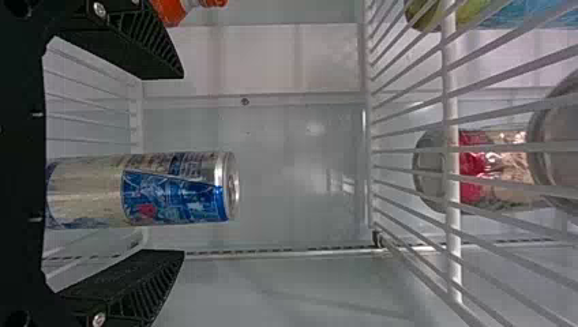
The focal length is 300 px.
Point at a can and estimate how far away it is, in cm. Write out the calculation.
Location: (153, 188)
Opposite edges: (140, 154), (144, 225)
Apparent size = sqrt((144 - 140)**2 + (225 - 154)**2) = 71 px
Actual size ~ 4.9 cm
Depth = focal length * actual size / apparent size = 300 * 4.9 / 71 = 20.7 cm
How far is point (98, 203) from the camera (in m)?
0.195
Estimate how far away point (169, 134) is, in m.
0.358
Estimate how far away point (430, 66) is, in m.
0.358
